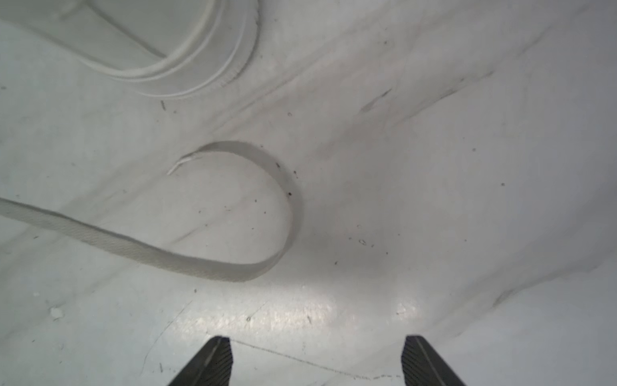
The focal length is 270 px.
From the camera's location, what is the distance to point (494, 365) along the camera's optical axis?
128 millimetres

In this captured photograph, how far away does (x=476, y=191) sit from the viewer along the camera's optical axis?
12.4cm

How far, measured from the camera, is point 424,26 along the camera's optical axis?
12.2cm

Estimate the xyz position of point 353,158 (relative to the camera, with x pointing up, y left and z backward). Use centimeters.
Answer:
(1.6, -2.2, -13.0)

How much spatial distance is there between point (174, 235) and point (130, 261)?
3.0 centimetres

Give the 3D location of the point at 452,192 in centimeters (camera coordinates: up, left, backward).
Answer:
(0.0, -6.9, -12.5)

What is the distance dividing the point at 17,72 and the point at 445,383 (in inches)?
9.16

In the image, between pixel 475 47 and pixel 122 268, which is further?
pixel 122 268

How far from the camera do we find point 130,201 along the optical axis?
14.6cm

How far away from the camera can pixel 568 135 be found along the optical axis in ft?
0.385

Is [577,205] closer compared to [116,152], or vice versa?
[577,205]

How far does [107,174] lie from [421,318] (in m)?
0.178

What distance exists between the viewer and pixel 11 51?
0.485 feet

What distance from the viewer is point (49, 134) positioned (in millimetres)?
149

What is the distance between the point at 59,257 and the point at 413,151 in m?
0.199

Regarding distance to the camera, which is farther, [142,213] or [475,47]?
[142,213]

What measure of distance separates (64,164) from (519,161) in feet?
0.757

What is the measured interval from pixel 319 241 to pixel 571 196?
11.8cm

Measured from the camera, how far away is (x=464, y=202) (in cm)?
12.5

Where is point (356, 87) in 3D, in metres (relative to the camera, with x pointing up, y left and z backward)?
(0.047, -0.023, -0.127)

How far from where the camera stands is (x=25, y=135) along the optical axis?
0.151 metres
